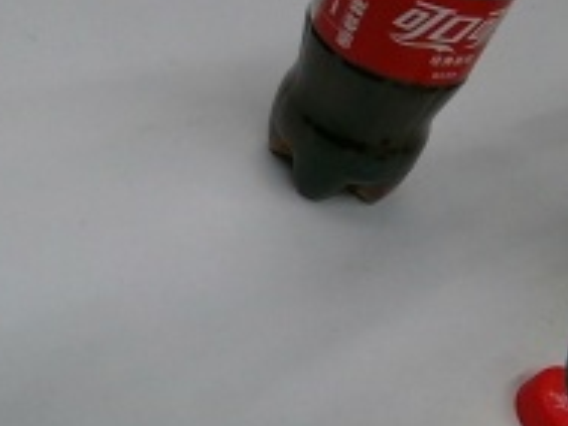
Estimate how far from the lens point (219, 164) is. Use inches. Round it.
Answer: It's 11 in away.
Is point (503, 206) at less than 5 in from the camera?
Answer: no
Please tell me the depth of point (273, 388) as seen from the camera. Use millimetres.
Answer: About 208 mm.
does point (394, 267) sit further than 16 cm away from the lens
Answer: yes
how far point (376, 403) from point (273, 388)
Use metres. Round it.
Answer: Straight line: 0.03 m.
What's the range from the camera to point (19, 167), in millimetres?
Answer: Estimated at 237 mm.
